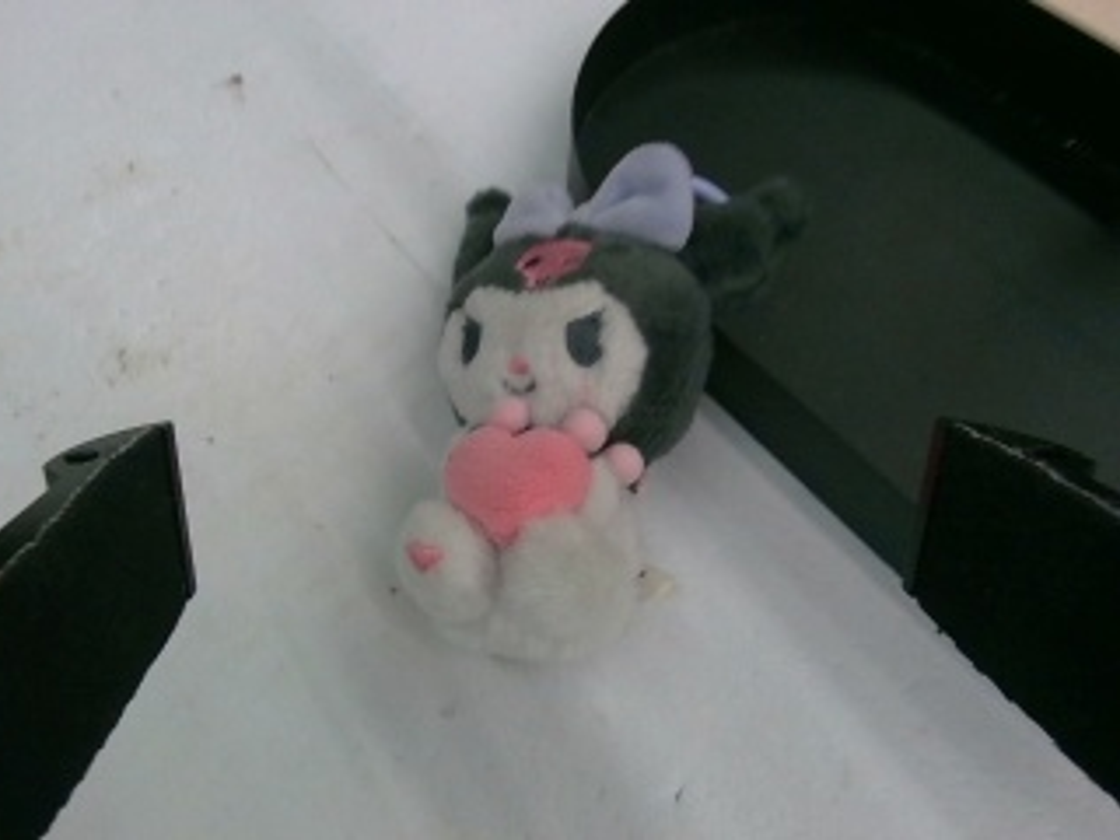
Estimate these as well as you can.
**Against the pink knitted heart, is the plush toy down or up in the picture?**
up

**Does the pink knitted heart measure narrower than 1 cm? Yes or no?**
no

